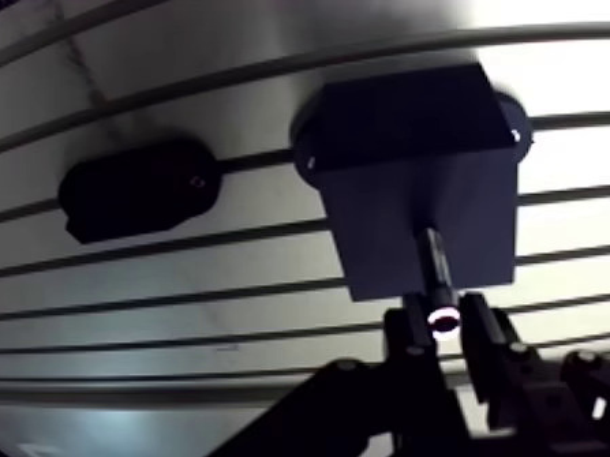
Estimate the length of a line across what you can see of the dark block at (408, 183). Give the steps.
Physical size ~ 7.3 cm
Opposite edges: (319, 194), (516, 170)
Apparent size = sqrt((516 - 319)**2 + (194 - 170)**2) = 198 px
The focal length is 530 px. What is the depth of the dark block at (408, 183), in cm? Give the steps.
Depth = focal length * physical size / apparent size = 530 * 7.3 / 198 = 19.5 cm
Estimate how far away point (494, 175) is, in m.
0.185
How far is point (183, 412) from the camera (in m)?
0.450
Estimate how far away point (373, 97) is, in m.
0.217
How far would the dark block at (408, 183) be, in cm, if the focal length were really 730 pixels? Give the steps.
Depth = focal length * physical size / apparent size = 730 * 7.3 / 198 = 26.9 cm
